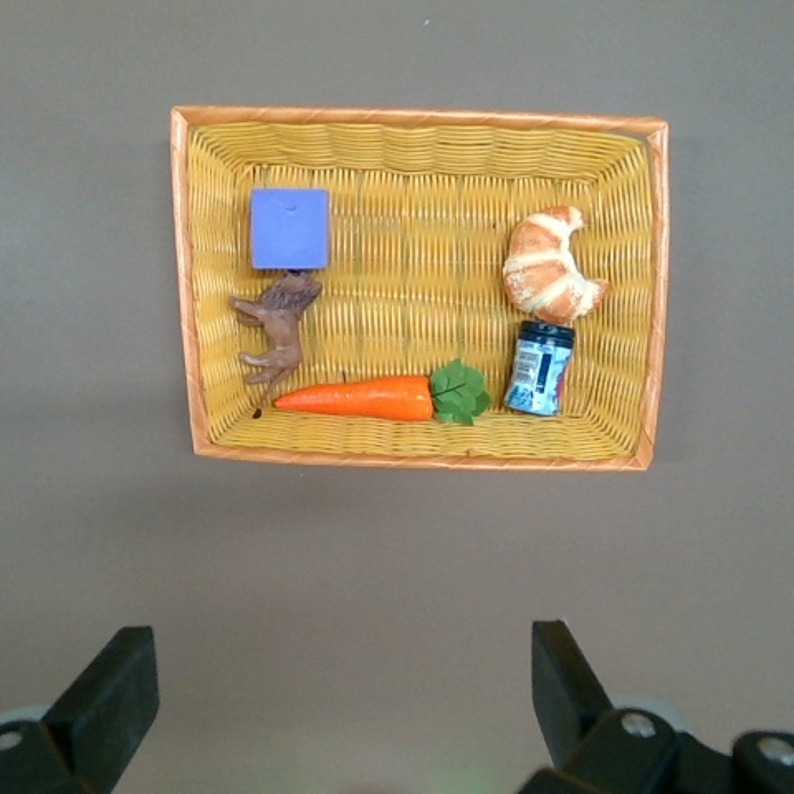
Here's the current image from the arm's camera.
Operator: If both sat the same distance from one lamp, which of the purple cube at (288, 215) or the yellow tray at (430, 189) would cast the smaller shadow?
Robot: the purple cube
Operator: Which of the yellow tray at (430, 189) or the purple cube at (288, 215) would be the wrong answer to 'which is smaller in real life?'
Robot: the yellow tray
